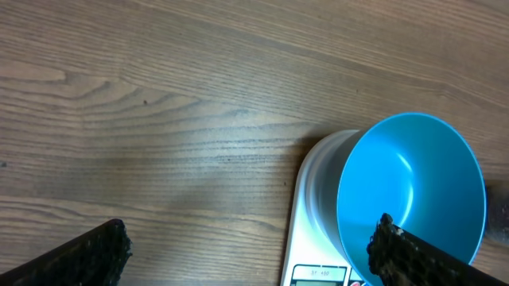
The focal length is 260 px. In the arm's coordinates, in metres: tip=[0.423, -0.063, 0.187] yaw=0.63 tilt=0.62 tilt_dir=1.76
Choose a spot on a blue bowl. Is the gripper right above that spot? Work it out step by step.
Blue bowl: at (412, 175)
Where the gripper would land: (202, 190)
Error right in the image: about 0.232 m
Error up in the image: about 0.018 m
Image right, in the arm's axes = (cos(yaw), sin(yaw)) = (cos(0.63), sin(0.63)) = (0.808, 0.589)
Image up, in the arm's axes = (-sin(yaw), cos(yaw)) = (-0.589, 0.808)
Move = error right * image right + error up * image up = 0.232 * (0.808, 0.589) + 0.018 * (-0.589, 0.808) = (0.177, 0.151) m
New position = tip + move = (0.423, -0.063) + (0.177, 0.151) = (0.600, 0.088) m
Length of the move = sqrt(0.177^2 + 0.151^2) = 0.233 m
Lined up (within 0.02 m)? 0.233 >= 0.02, so no
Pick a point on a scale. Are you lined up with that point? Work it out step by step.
Scale: at (316, 267)
Where the gripper would land: (202, 190)
Error right in the image: about 0.126 m
Error up in the image: about -0.086 m
Image right, in the arm's axes = (cos(yaw), sin(yaw)) = (cos(0.63), sin(0.63)) = (0.808, 0.589)
Image up, in the arm's axes = (-sin(yaw), cos(yaw)) = (-0.589, 0.808)
Move = error right * image right + error up * image up = 0.126 * (0.808, 0.589) + (-0.086) * (-0.589, 0.808) = (0.152, 0.005) m
New position = tip + move = (0.423, -0.063) + (0.152, 0.005) = (0.575, -0.058) m
Length of the move = sqrt(0.152^2 + 0.005^2) = 0.152 m
Lined up (within 0.02 m)? 0.152 >= 0.02, so no
